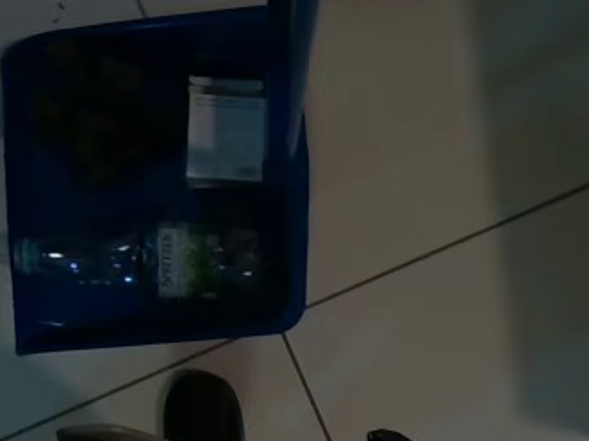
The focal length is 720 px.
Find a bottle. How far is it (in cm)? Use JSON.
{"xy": [175, 261], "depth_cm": 58.8}
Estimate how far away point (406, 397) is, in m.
0.666
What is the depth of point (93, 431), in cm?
31.1
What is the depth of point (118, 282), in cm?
60.3
